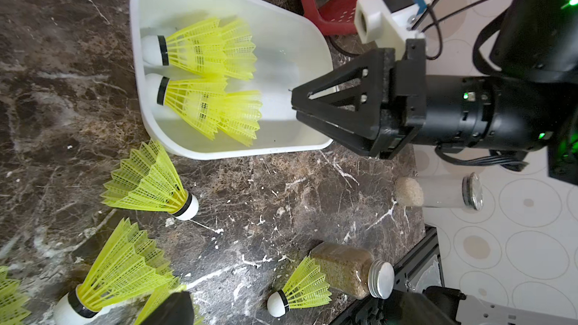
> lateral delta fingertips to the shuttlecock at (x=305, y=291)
It comes to 1.3 cm right.
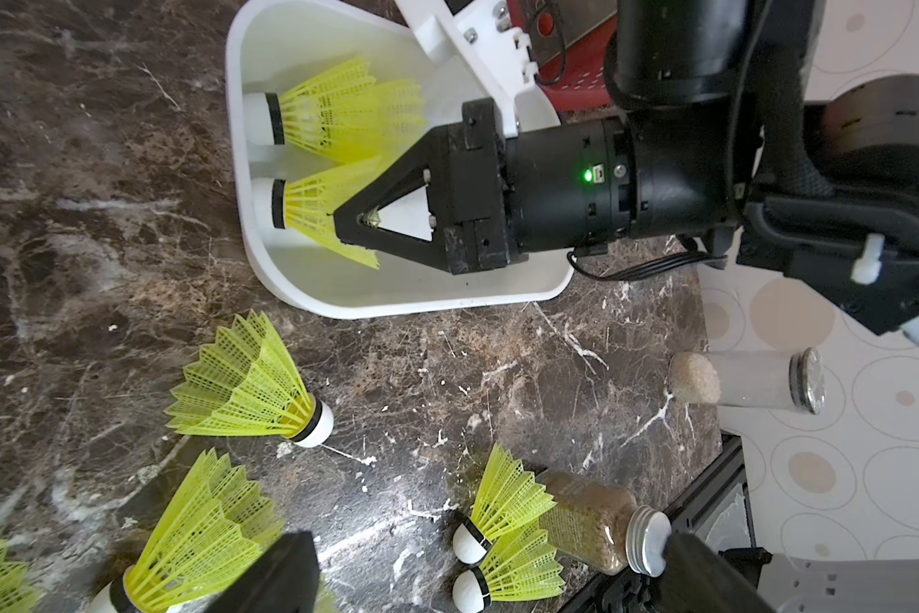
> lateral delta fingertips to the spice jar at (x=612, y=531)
It comes to 9.3 cm right.
